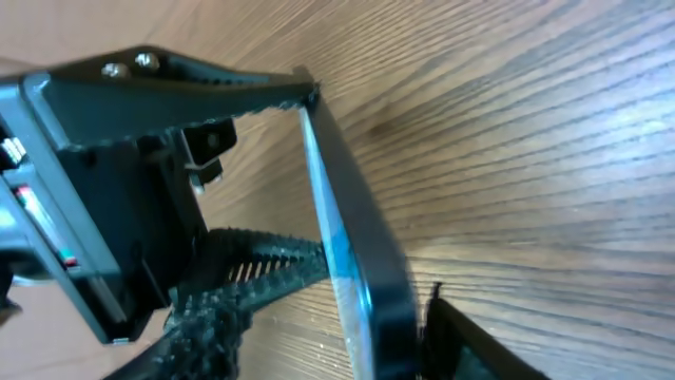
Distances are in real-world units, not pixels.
How long would a straight line from the spot at (422, 214) to the spot at (365, 93) be?

around 10.1 cm

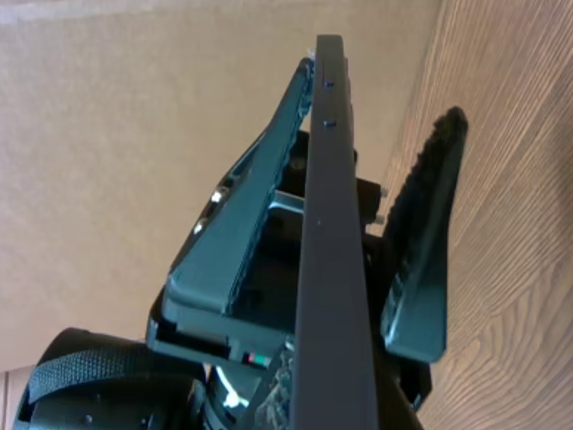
How long would a straight line from the spot at (307, 97) to the spot at (248, 206) be?

around 3.7 cm

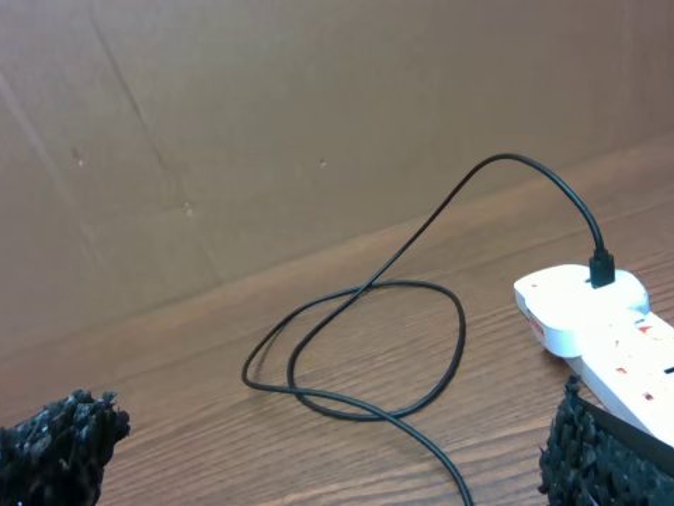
How long would a straight line from the cardboard wall at (240, 127) to the strip at (655, 357) be?

around 48.8 cm

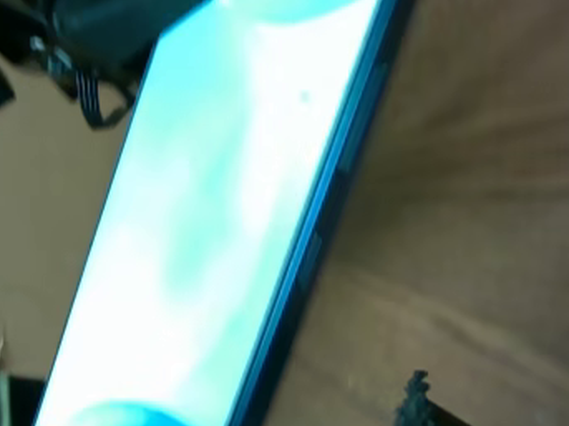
How long would a straight line from the spot at (131, 72) to the phone at (223, 229) be?

around 7.3 cm

